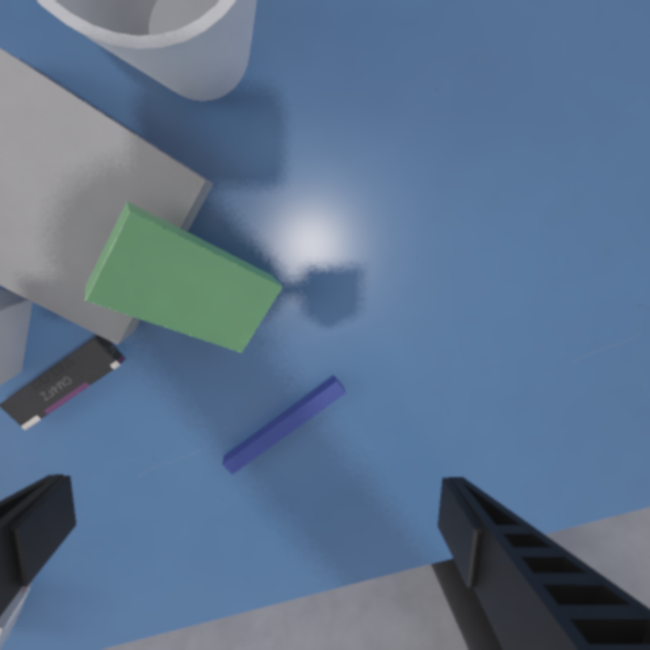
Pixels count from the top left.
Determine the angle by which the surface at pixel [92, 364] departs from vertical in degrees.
About 90 deg.
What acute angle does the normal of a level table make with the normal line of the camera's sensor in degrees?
About 19 deg.
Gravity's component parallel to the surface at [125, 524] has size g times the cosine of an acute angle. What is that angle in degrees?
About 90 deg.
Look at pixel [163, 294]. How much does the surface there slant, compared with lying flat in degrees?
About 25 deg.
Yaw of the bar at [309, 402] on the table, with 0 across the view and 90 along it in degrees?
About 37 deg.
